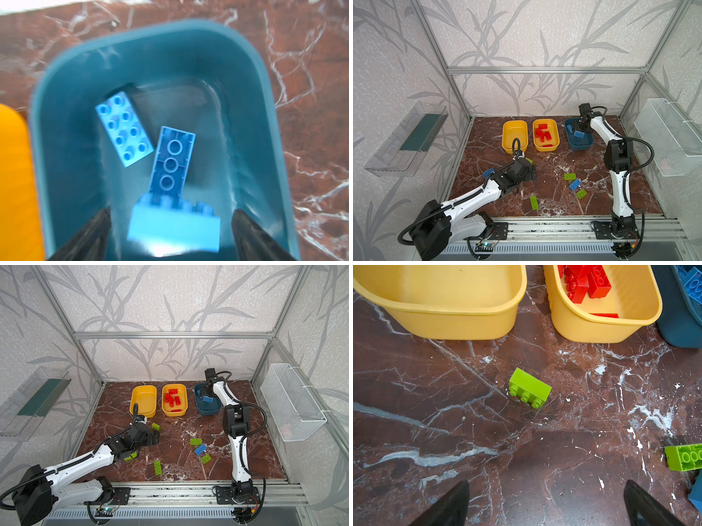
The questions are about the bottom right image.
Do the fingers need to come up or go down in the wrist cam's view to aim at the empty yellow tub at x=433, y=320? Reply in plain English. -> Up.
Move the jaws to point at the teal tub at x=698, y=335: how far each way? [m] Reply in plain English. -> Move the gripper 0.260 metres right and 0.062 metres up.
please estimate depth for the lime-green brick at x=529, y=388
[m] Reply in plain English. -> Around 0.185 metres.
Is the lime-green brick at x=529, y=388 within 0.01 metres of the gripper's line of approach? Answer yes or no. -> no
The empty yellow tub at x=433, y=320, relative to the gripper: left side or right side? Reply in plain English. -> left
